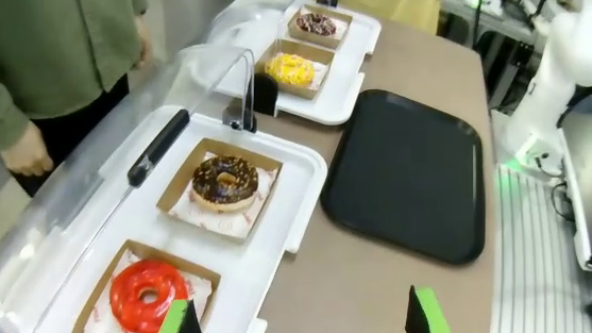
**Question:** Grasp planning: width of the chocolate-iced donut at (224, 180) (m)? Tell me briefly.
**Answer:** Just about 0.089 m.

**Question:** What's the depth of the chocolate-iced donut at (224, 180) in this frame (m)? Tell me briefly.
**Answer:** That's 0.528 m.

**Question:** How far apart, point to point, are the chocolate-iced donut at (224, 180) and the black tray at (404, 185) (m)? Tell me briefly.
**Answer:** Around 0.286 m.

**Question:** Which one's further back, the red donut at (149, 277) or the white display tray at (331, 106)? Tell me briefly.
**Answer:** The farther one is the white display tray.

